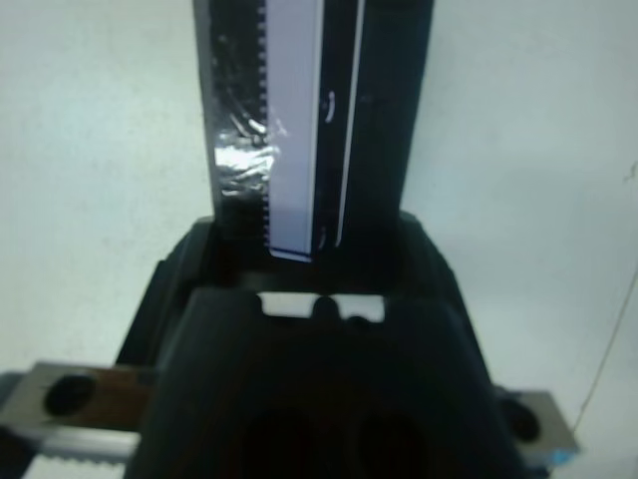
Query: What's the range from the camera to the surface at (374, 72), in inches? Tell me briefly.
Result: It's roughly 3.1 inches from the lens.
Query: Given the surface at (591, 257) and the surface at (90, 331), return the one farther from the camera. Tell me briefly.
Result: The surface at (591, 257), I'd say.
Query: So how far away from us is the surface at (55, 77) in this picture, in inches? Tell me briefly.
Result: 4.2 inches or so.
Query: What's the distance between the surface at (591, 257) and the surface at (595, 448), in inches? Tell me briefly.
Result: It comes to 5.0 inches.
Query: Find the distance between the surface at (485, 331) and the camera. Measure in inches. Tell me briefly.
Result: About 5.8 inches from the camera.
